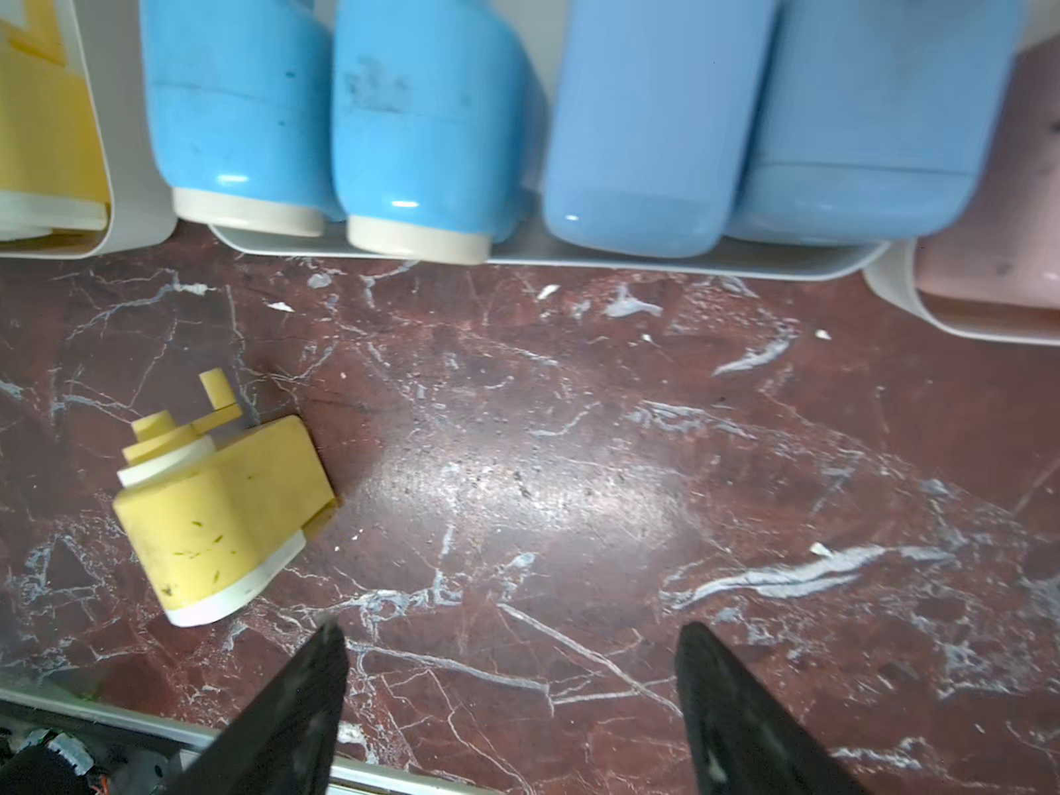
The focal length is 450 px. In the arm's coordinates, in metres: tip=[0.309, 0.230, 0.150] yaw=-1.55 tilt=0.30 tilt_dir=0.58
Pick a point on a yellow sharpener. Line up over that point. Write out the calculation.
Yellow sharpener: at (221, 511)
Spot straight below the gripper: (555, 435)
Gap right in the image ≈ -0.136 m
Gap up in the image ≈ -0.018 m
Image right, in the arm's axes = (cos(yaw), sin(yaw)) = (cos(-1.55), sin(-1.55)) = (0.021, -1.000)
Image up, in the arm's axes = (-sin(yaw), cos(yaw)) = (1.000, 0.021)
Move = gap right * image right + gap up * image up = -0.136 * (0.021, -1.000) + (-0.018) * (1.000, 0.021) = (-0.021, 0.136) m
New position = tip + move = (0.309, 0.230) + (-0.021, 0.136) = (0.288, 0.366) m
Distance to move = sqrt((-0.021)^2 + 0.136^2) = 0.138 m
Lined up before moving (within 0.02 m)? 0.138 >= 0.02, so no
